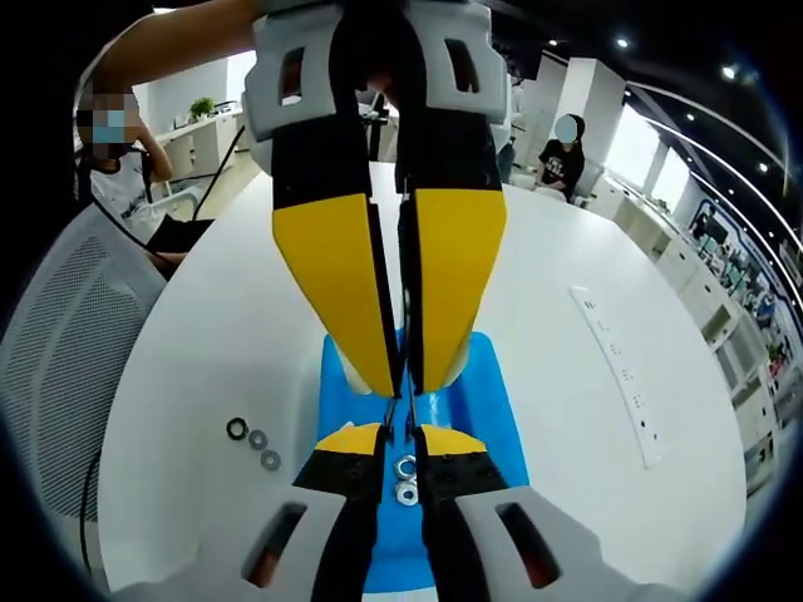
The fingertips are 3 inches off the table.
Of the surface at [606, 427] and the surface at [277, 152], the surface at [606, 427] is lower.
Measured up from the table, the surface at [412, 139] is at 7 inches.
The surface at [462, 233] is 7 inches above the table.
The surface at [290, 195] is 7 inches above the table.
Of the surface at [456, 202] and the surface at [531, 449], the surface at [456, 202] is higher.
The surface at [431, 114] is 8 inches above the table.
